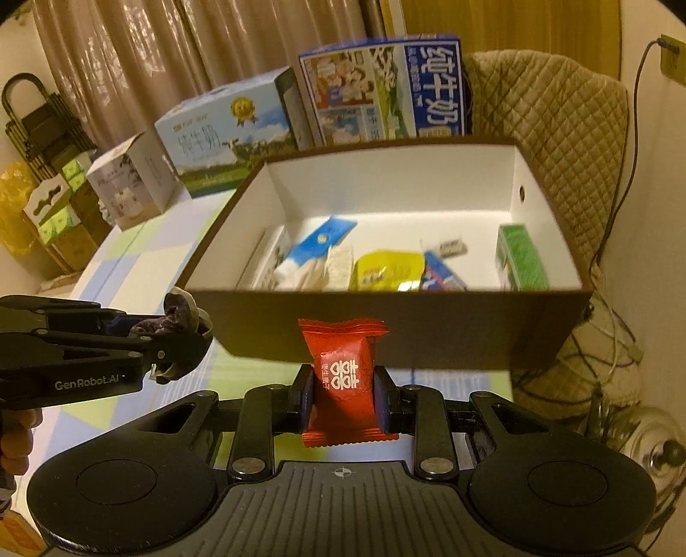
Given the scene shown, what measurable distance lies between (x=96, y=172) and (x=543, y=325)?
80.9cm

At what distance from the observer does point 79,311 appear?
0.162m

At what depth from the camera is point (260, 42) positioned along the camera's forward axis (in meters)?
1.067

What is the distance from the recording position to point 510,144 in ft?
1.057

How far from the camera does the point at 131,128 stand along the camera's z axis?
1332 millimetres

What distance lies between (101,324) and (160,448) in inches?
6.70

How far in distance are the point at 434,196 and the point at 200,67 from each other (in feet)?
4.558

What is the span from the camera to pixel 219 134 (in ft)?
1.697

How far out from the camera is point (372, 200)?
43.5cm

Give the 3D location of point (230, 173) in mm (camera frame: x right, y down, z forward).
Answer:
(-226, -249, 586)

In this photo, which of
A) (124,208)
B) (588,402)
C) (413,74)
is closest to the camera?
(413,74)

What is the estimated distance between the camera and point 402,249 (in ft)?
1.312

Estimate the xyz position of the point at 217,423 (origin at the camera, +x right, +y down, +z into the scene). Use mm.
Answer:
(-36, 36, 82)

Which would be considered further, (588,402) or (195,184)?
(195,184)

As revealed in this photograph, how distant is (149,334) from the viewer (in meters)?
0.173

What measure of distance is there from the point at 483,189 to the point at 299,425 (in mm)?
396
